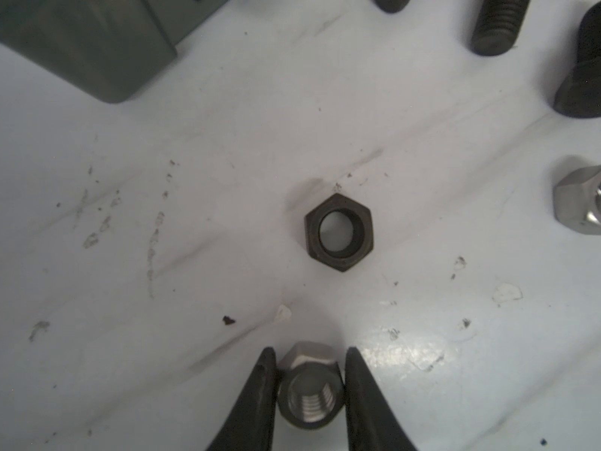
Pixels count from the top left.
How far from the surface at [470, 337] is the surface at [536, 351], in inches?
1.2 inches
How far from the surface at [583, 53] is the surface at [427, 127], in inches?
2.7 inches
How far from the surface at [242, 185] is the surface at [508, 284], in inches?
4.6 inches
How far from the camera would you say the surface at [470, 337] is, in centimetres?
Approximately 10.4 centimetres.
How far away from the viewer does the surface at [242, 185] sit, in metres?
Estimated at 0.099 metres.
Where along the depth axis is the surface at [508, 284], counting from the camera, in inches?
Close to 4.1 inches.
